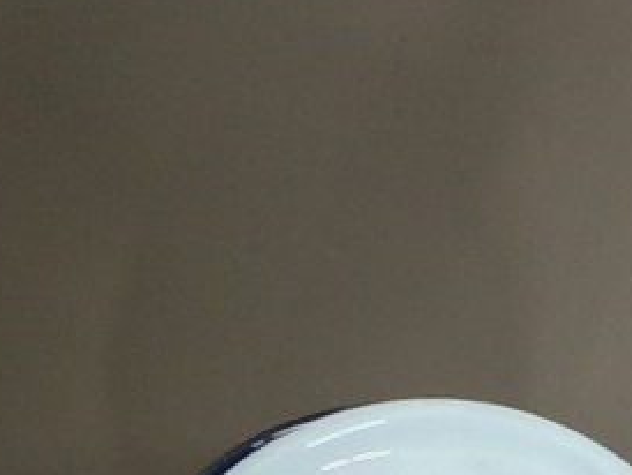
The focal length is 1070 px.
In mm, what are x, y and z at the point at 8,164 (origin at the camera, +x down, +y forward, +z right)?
(-21, 310, -87)

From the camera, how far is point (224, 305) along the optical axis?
0.302 metres

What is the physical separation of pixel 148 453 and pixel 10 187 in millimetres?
85

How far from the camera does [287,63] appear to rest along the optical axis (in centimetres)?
30.8

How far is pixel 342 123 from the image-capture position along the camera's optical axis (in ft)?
1.002

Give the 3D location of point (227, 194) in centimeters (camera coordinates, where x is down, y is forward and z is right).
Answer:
(-1.2, 30.5, -2.5)

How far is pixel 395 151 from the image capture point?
11.96 inches

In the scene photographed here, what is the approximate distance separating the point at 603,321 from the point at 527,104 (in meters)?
0.065

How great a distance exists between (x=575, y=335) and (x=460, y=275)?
0.119 feet

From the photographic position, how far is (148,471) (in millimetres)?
298

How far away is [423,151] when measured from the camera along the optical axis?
0.303 metres

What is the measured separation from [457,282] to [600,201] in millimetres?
46

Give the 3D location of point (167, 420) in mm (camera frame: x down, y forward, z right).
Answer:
(51, 299, -41)

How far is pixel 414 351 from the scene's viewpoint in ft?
0.975

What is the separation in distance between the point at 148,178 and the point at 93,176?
1.6cm

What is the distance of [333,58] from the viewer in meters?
0.308

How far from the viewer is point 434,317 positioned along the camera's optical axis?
0.298 metres

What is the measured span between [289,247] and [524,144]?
7.3 cm
